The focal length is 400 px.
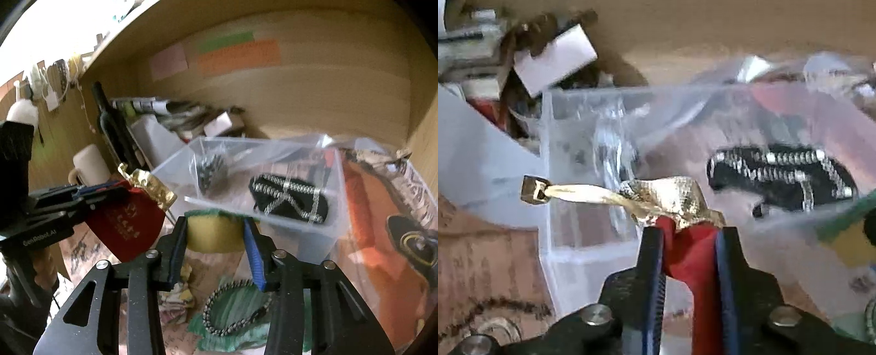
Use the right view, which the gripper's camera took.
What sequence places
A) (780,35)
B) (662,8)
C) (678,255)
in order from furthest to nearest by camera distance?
(780,35)
(662,8)
(678,255)

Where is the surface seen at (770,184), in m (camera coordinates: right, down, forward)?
(0.080, 0.006, 0.273)

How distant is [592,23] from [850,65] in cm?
35.5

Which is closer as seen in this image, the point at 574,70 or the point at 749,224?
the point at 749,224

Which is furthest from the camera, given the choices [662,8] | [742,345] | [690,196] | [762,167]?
[662,8]

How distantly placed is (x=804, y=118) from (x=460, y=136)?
1.047ft

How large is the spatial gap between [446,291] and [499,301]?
41 millimetres

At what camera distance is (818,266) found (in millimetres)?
260

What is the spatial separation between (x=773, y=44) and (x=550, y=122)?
32.0 centimetres

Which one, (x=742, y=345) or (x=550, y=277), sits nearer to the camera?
(x=742, y=345)

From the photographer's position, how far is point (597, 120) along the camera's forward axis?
0.306m

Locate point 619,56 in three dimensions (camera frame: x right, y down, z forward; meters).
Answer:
(-0.042, -0.133, 0.420)

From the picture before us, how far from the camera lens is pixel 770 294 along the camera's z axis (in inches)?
3.66

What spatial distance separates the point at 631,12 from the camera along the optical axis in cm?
39.1

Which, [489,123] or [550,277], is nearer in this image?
[550,277]

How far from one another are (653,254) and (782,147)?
0.825ft

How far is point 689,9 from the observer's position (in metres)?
0.403

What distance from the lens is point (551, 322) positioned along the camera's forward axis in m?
0.226

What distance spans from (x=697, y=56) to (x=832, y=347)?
412 millimetres

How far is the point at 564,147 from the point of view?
0.266 m

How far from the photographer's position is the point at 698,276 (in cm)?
11.5

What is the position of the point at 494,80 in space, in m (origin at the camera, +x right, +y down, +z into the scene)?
(-0.134, -0.076, 0.296)

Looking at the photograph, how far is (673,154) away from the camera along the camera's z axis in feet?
1.174
